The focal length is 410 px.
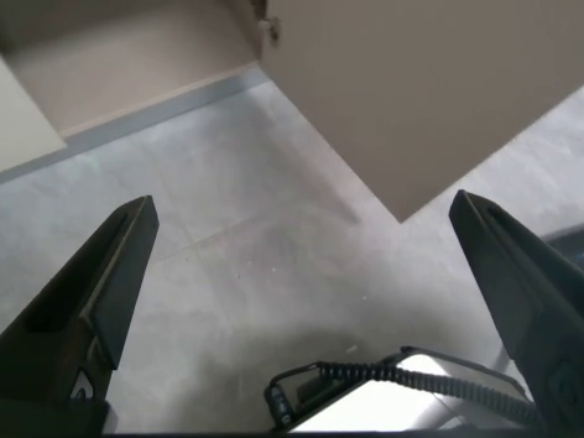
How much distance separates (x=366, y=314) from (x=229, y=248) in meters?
0.272

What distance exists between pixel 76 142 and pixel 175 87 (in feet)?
0.615

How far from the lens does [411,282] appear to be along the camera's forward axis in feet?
2.492

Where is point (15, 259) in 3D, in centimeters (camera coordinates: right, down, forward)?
(-46.6, 6.8, 65.9)

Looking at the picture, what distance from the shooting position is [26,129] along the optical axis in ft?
1.807

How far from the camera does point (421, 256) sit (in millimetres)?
774

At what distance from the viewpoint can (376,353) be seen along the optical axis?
70.8cm

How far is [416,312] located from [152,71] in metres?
0.627

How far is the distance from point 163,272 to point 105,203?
6.34 inches

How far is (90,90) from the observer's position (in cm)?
64.2

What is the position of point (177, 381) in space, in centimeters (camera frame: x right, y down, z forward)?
(-18.3, 26.1, 63.6)

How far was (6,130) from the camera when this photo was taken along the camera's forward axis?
1.755 ft

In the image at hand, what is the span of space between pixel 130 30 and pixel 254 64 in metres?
0.217

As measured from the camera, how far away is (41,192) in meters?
0.687

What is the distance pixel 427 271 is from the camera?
2.532 feet

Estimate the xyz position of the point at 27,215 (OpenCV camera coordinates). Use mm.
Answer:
(-456, -5, 677)

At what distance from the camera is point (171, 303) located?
0.670 m

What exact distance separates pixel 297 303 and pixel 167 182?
32.0 centimetres
